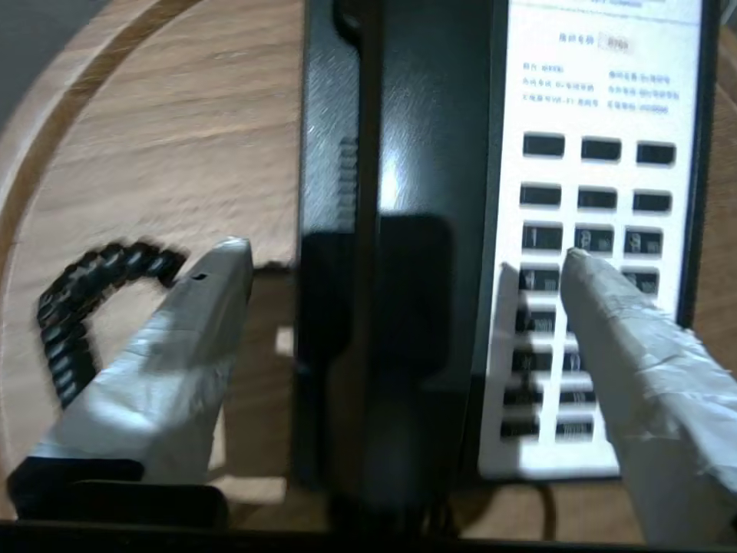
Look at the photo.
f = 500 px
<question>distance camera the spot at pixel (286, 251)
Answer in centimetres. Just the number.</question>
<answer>21.8</answer>
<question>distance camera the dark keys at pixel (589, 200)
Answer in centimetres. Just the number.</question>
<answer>18.6</answer>
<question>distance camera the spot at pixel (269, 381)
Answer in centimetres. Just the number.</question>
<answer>21.7</answer>
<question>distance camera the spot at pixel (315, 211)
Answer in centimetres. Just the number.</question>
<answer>18.0</answer>
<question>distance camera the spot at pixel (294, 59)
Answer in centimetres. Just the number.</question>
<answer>22.0</answer>
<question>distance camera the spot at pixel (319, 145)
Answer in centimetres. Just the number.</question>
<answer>17.9</answer>
